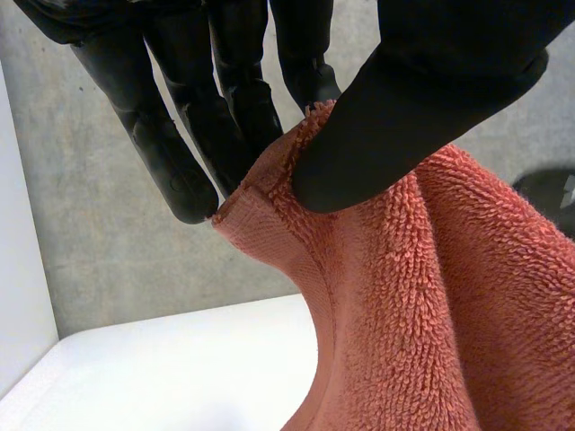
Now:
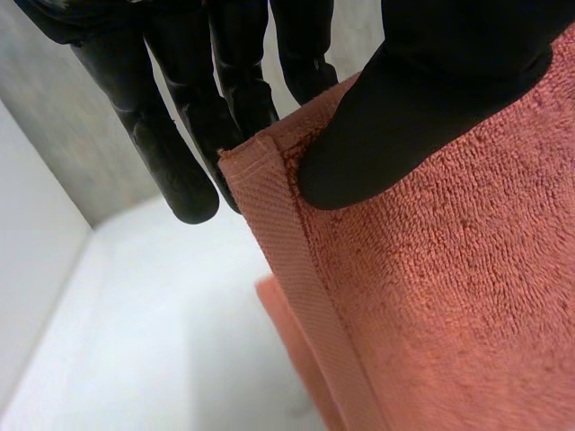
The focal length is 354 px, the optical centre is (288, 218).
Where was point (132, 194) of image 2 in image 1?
[110, 313]
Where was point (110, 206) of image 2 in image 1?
[86, 320]
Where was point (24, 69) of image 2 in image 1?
[63, 190]
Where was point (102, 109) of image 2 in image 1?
[113, 233]
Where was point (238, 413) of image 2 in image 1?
out of view
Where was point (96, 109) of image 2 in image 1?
[108, 233]
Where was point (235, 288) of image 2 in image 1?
out of view
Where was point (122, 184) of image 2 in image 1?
[105, 302]
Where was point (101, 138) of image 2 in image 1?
[103, 257]
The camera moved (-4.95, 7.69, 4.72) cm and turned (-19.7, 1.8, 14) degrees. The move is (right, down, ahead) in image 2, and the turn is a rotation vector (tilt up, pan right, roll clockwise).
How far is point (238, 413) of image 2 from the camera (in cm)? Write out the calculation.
Same point in image 1: out of view, so can't triangulate
Estimated depth ≈ 25.6 cm
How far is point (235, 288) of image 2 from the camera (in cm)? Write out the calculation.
Same point in image 1: out of view, so can't triangulate
Estimated depth ≈ 37.8 cm
